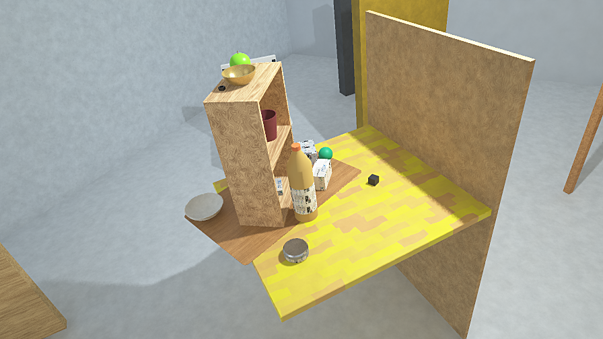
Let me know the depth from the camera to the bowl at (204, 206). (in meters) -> 1.53
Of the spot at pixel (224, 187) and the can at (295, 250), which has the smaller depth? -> can at (295, 250)
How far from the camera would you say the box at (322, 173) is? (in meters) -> 1.50
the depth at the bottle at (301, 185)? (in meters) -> 1.29
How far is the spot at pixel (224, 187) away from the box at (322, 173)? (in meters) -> 0.44
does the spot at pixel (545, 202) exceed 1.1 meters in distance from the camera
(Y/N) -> Y
